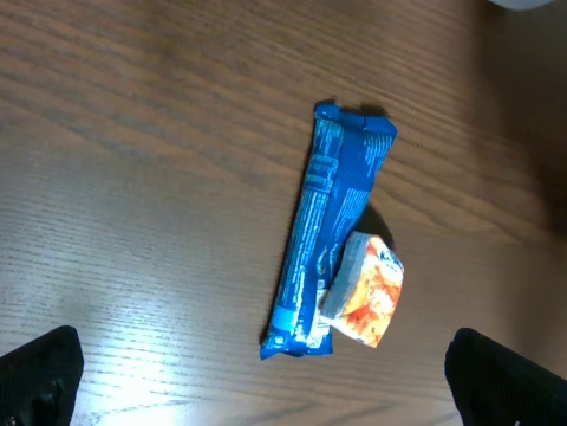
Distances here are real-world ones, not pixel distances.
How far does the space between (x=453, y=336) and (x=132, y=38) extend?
37.6 cm

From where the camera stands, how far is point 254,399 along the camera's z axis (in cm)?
32.4

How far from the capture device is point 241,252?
29.1 centimetres

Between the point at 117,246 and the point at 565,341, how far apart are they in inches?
18.78

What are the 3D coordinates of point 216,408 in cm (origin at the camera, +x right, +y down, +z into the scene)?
(-5.6, 16.3, 31.4)

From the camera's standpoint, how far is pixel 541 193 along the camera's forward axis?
0.377m

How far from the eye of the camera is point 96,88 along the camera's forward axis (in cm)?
23.4

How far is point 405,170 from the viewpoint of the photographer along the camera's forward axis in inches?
12.68

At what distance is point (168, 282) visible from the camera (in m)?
0.277

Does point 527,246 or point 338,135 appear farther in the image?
point 527,246

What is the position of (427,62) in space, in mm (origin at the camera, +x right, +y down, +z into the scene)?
(112, -118, 306)

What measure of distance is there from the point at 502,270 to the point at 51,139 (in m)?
0.402

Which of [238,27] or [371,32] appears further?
[371,32]

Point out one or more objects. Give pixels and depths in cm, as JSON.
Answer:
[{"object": "long blue foil bar", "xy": [325, 225], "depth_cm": 28.1}]

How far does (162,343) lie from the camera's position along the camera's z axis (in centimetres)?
28.6

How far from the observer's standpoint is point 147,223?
263 mm

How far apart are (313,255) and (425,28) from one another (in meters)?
0.193

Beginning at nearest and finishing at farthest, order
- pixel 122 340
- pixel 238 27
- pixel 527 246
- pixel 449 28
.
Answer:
1. pixel 238 27
2. pixel 122 340
3. pixel 449 28
4. pixel 527 246
